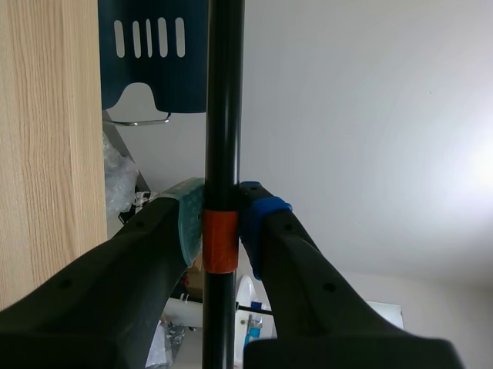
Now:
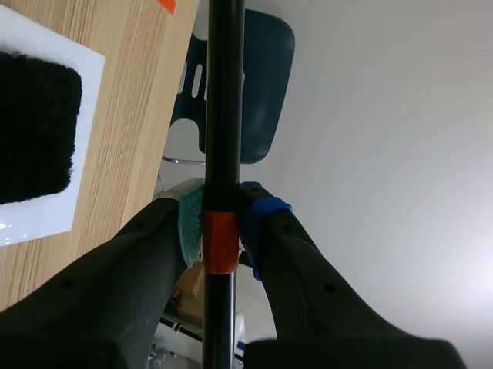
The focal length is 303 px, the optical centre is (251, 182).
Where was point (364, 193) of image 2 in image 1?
[335, 123]
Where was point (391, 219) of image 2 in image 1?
[366, 143]
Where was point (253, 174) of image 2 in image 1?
hidden
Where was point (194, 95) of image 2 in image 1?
[138, 56]
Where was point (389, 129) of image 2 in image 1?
[343, 48]
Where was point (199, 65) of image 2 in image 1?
[135, 21]
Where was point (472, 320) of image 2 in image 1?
[461, 224]
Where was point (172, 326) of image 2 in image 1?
[179, 297]
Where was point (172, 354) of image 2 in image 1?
[191, 328]
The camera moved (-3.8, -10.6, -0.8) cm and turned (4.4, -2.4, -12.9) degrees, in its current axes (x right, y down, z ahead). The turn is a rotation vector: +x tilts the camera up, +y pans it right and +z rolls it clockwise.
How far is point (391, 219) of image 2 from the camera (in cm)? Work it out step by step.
Match in image 1: (366, 143)
Lens distortion: small
Without the rotation = (366, 143) rotated by (-4.4, 2.4, 12.9) degrees = (384, 194)
Disparity in y = 194 - 219 = -25 px
Pixels from centre = 194 - 182 = 12 px
Depth = (focal length × move down - pixels from centre × move ahead) / disparity = (303 × (-10.6) - 12 × (-0.8)) / (-25) = (-3211.8 - (-9.6)) / (-25) = -3202.2 / (-25) = 128.1 cm
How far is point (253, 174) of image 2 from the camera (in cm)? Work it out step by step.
Match in image 1: hidden, so can't triangulate
Depth ≈ 142.0 cm
